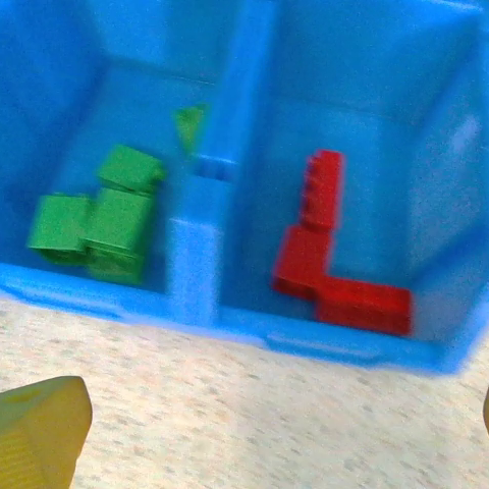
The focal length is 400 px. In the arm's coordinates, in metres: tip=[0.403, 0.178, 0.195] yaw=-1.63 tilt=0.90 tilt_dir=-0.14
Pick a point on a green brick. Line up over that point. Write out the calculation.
Green brick: at (62, 214)
Spot straight below the gripper: (259, 421)
Error right in the image ~ -0.134 m
Error up in the image ~ 0.124 m
Image right, in the arm's axes = (cos(yaw), sin(yaw)) = (cos(-1.63), sin(-1.63)) = (-0.059, -0.998)
Image up, in the arm's axes = (-sin(yaw), cos(yaw)) = (0.998, -0.059)
Move = error right * image right + error up * image up = -0.134 * (-0.059, -0.998) + 0.124 * (0.998, -0.059) = (0.132, 0.126) m
Target = tip + move = (0.403, 0.178) + (0.132, 0.126) = (0.535, 0.304) m
Length of the move = sqrt(0.132**2 + 0.126**2) = 0.182 m
Already lined up (within 0.02 m)? 0.182 >= 0.02, so no
